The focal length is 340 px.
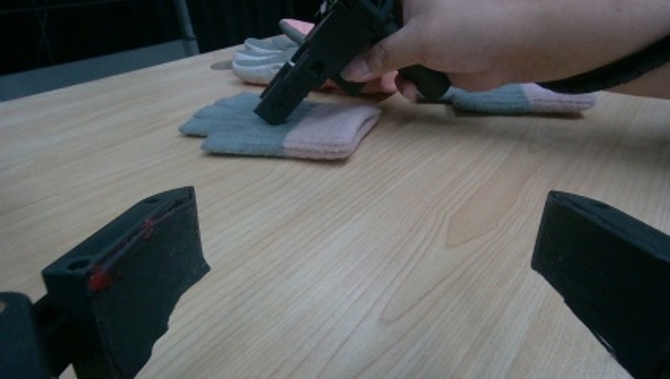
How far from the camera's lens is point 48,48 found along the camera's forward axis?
136.0 centimetres

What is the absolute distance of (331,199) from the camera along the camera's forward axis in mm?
213

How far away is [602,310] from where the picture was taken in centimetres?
7.1

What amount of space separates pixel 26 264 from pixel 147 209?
0.512 ft

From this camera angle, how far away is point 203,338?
0.139 metres

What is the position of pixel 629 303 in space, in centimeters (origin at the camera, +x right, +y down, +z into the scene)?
(5.7, 2.2, 6.5)

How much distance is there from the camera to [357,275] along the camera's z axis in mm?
164

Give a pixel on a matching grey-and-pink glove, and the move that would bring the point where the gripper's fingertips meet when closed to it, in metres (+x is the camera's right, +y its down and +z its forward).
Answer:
(512, 98), offset (0.149, -0.087, 0.191)

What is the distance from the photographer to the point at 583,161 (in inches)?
9.40

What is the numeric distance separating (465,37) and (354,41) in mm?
75

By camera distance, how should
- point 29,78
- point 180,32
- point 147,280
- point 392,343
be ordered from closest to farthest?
point 147,280, point 392,343, point 29,78, point 180,32

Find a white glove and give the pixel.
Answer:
[263,59]

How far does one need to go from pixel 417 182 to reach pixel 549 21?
13.0cm

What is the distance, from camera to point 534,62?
23.0 centimetres

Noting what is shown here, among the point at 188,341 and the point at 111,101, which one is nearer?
the point at 188,341

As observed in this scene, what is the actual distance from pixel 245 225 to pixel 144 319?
0.127m

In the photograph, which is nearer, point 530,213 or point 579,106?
point 530,213

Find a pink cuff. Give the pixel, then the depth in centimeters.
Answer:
[277, 130], 26.8 centimeters

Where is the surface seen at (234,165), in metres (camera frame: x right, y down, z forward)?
(-0.072, -0.018, 0.249)

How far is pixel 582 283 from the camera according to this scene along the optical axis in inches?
2.98
